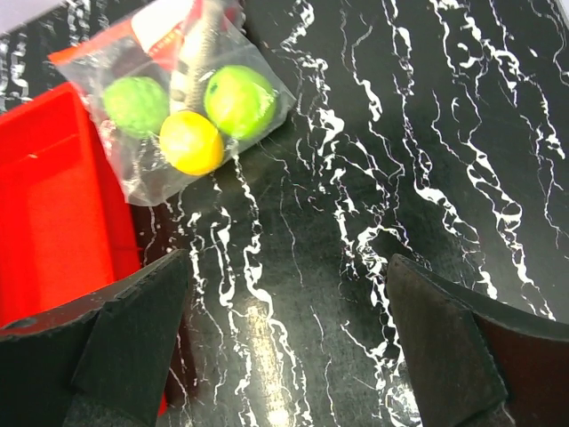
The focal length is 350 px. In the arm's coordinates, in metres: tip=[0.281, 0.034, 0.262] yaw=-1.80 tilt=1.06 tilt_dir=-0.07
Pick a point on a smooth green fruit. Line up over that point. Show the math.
Smooth green fruit: pixel (240, 101)
Where the gripper would land: (352, 270)
Offset right in the picture: about -0.101 m
Offset up in the picture: about 0.177 m
Picture right, in the arm's axes = (cos(yaw), sin(yaw)) = (cos(-1.80), sin(-1.80)) = (-0.227, -0.974)
Picture up, in the arm's axes = (-sin(yaw), cos(yaw)) = (0.974, -0.227)
Move = offset right * picture right + offset up * picture up = -0.101 * (-0.227, -0.974) + 0.177 * (0.974, -0.227) = (0.195, 0.058) m
Goal = tip + move = (0.281, 0.034) + (0.195, 0.058) = (0.476, 0.092) m
Distance to move = sqrt(0.195^2 + 0.058^2) = 0.203 m
Already lined up (within 0.02 m)? 0.203 >= 0.02, so no
